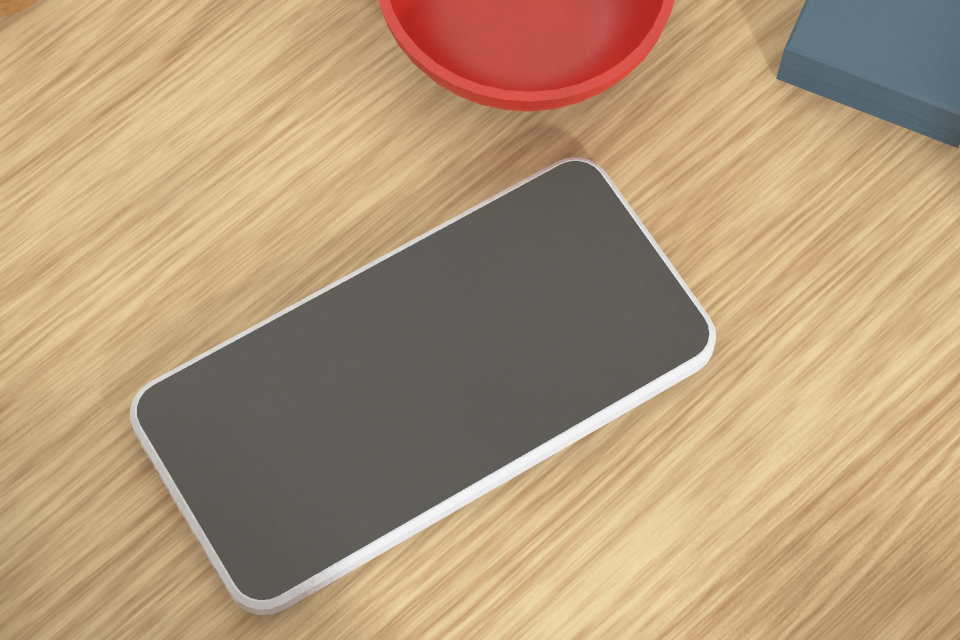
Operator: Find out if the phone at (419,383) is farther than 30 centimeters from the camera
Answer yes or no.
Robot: yes
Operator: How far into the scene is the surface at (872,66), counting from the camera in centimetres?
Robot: around 62 centimeters
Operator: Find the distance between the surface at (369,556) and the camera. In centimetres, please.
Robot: around 57 centimeters
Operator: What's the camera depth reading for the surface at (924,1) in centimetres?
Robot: around 63 centimeters
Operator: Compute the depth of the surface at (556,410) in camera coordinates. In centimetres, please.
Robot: around 59 centimeters
